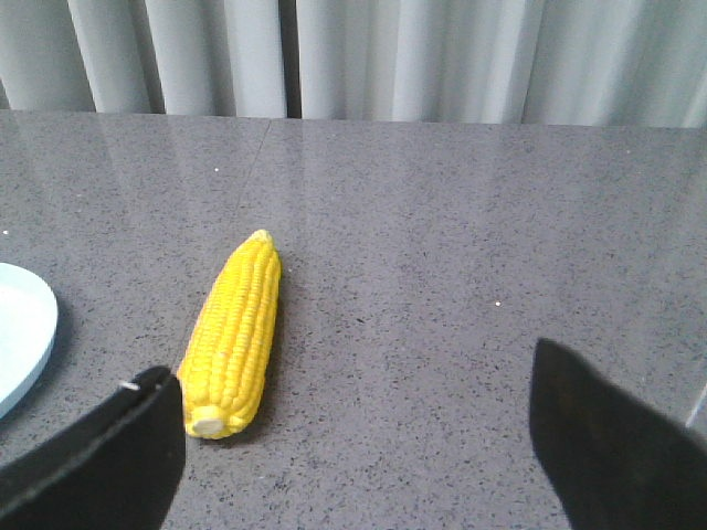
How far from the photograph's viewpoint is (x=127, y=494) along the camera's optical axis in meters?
0.091

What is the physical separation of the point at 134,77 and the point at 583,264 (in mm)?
566

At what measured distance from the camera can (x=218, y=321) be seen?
0.326 metres

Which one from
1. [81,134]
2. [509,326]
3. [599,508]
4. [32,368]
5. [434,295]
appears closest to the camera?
[599,508]

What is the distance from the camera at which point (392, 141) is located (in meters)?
0.631

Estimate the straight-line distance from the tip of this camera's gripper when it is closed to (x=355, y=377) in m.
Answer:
0.243

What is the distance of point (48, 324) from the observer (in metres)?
0.372

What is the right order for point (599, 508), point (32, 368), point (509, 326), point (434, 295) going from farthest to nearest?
point (434, 295) → point (509, 326) → point (32, 368) → point (599, 508)

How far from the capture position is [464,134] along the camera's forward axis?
25.55 inches

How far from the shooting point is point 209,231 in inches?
19.07

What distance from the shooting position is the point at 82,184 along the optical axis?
1.787 ft

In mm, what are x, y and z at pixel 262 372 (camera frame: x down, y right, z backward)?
(71, -51, -320)

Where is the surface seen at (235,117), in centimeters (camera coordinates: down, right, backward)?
(-16.8, -14.2, -68.0)

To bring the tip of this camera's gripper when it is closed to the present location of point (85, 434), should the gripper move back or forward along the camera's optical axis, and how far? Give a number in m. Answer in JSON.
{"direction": "back", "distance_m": 0.031}

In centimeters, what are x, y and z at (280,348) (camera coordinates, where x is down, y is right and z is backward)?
(6.6, -4.8, -37.4)

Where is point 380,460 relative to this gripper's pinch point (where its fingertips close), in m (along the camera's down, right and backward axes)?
(0.085, 0.014, -0.190)

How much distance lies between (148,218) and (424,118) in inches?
14.38

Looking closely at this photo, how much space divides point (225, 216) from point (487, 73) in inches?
14.50

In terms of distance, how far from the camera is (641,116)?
27.34 inches

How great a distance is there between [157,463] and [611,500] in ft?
0.258

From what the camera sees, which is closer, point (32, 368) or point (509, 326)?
point (32, 368)

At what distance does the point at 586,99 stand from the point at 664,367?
0.417 meters

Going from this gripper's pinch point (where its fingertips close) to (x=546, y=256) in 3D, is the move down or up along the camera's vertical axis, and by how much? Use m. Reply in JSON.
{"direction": "up", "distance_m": 0.028}

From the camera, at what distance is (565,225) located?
49.5 cm

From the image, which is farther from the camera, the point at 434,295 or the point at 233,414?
the point at 434,295

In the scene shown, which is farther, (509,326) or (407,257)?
(407,257)

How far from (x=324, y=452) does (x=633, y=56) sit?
1.941ft
